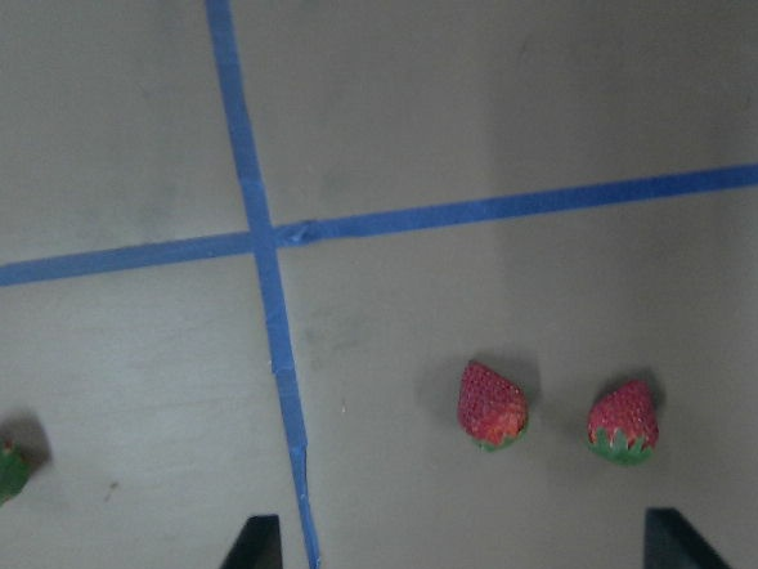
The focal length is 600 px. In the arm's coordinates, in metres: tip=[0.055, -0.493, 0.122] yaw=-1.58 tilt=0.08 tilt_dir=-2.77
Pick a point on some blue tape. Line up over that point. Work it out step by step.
Blue tape: at (221, 28)
Spot straight below the gripper: (433, 384)
Offset right in the image ~ -0.084 m
Offset up in the image ~ 0.159 m
Image right, in the arm's axes = (cos(yaw), sin(yaw)) = (cos(-1.58), sin(-1.58)) = (-0.009, -1.000)
Image up, in the arm's axes = (-sin(yaw), cos(yaw)) = (1.000, -0.009)
Move = offset right * image right + offset up * image up = -0.084 * (-0.009, -1.000) + 0.159 * (1.000, -0.009) = (0.160, 0.083) m
Target = tip + move = (0.055, -0.493) + (0.160, 0.083) = (0.215, -0.410) m
Length of the move = sqrt(0.160**2 + 0.083**2) = 0.180 m
Lined up already (within 0.02 m)? 0.180 >= 0.02, so no
